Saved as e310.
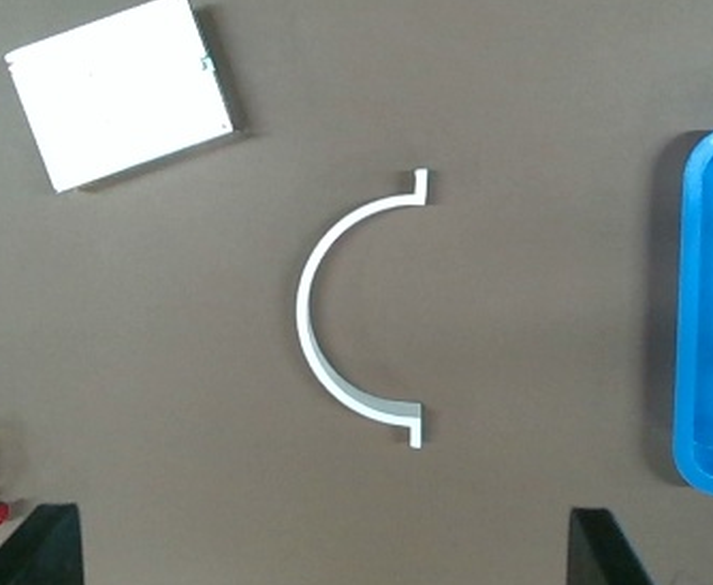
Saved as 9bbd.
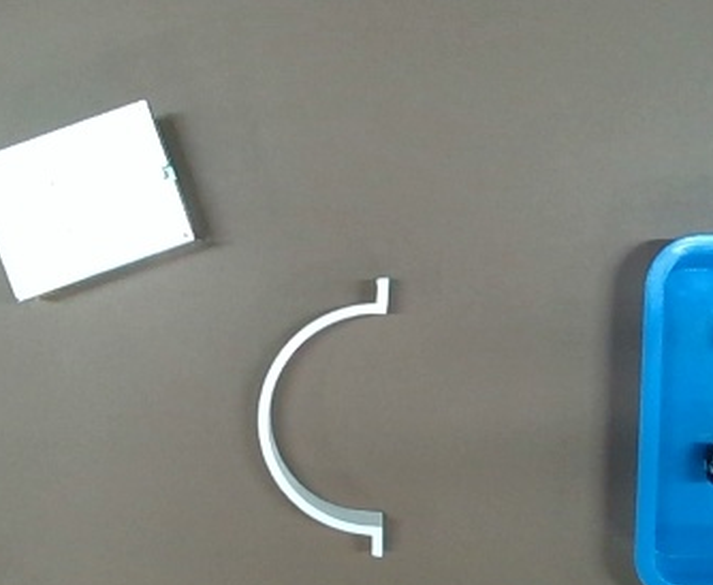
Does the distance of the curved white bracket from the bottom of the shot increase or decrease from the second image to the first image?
Increase
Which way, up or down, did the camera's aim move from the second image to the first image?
Down
